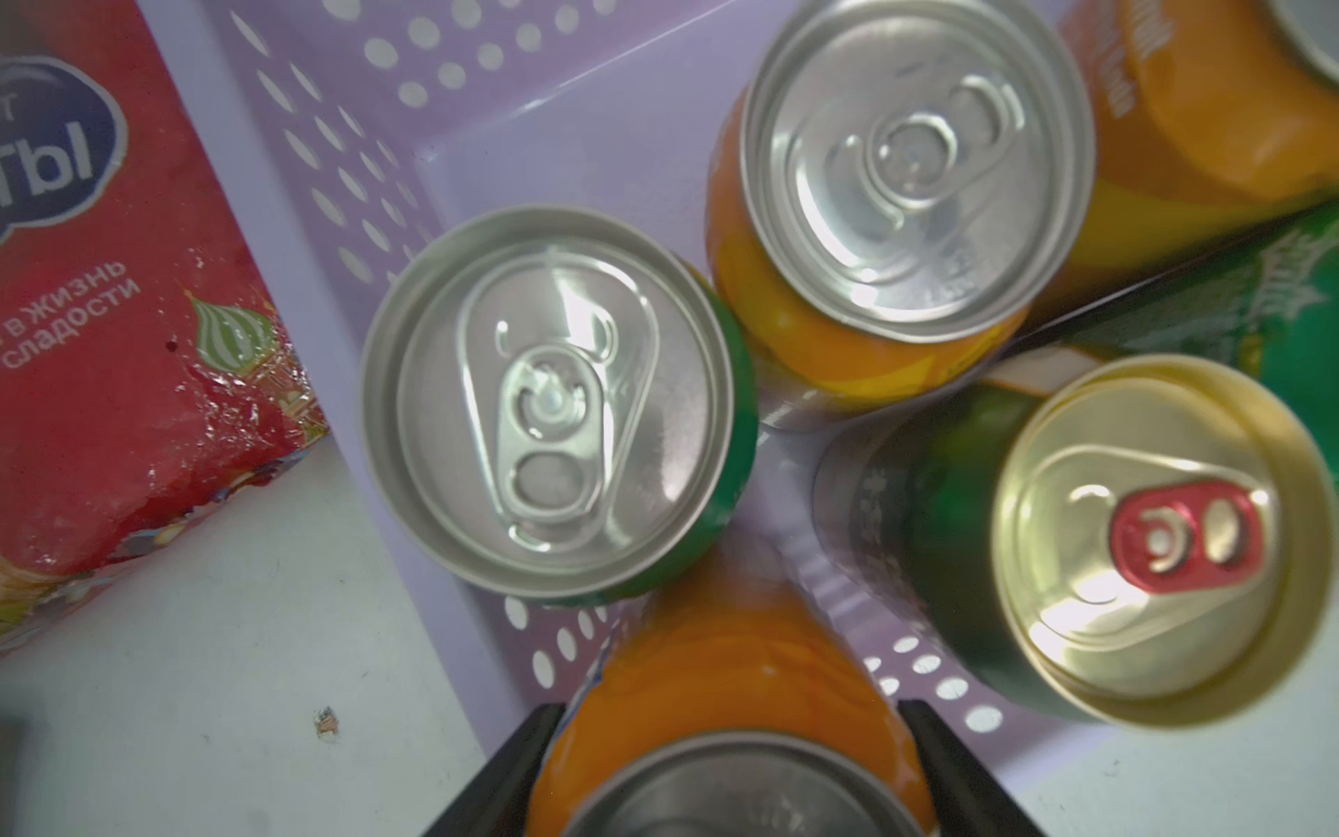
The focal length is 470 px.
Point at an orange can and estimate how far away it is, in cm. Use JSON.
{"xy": [904, 161], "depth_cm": 7.8}
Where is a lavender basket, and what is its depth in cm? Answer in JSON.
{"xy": [383, 117], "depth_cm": 16.1}
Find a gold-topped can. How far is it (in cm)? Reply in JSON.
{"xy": [1095, 518], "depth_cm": 7.6}
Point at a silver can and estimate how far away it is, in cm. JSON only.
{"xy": [560, 411], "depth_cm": 7.2}
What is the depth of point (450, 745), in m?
0.182
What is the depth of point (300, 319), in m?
0.102
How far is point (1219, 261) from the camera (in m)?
0.103
